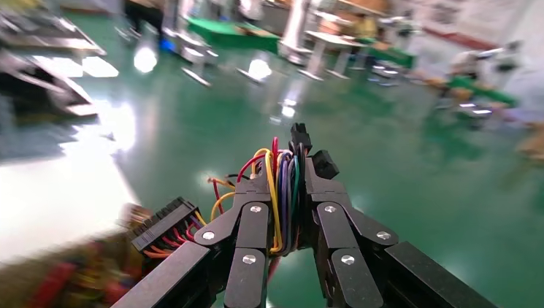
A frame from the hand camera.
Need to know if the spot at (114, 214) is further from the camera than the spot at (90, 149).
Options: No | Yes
No
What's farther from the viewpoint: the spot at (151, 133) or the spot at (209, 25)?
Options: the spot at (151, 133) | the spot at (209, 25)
the spot at (209, 25)
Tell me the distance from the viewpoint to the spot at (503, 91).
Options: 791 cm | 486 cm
486 cm
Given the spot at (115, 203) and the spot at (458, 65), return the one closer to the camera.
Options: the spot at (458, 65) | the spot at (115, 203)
the spot at (115, 203)
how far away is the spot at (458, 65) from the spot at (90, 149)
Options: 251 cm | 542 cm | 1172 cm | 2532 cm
542 cm
